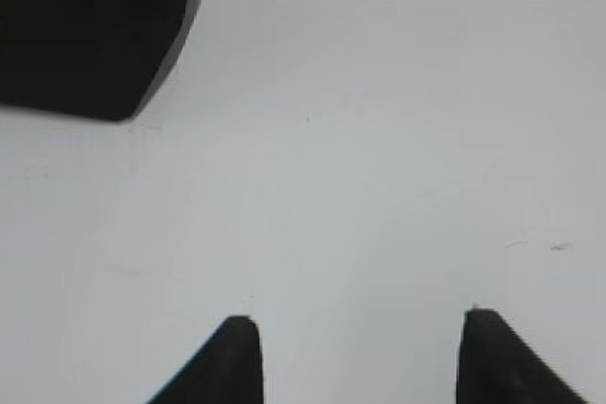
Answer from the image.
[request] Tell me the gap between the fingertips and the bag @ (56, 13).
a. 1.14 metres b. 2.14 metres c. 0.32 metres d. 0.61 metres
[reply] c. 0.32 metres
